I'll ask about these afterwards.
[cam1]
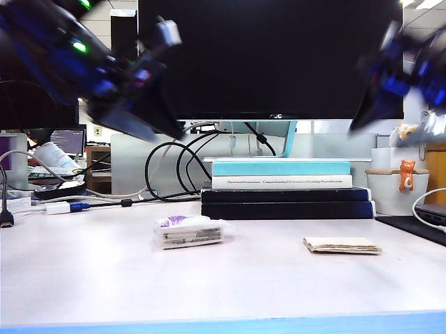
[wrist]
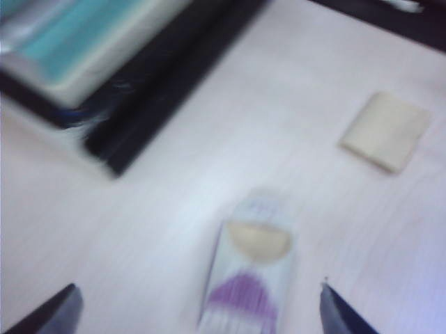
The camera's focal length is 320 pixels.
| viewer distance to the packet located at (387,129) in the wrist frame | 28 cm |
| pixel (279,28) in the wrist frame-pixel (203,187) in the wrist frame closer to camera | pixel (203,187) in the wrist frame |
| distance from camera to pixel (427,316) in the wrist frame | 21 cm |
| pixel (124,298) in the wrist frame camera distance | 22 cm |
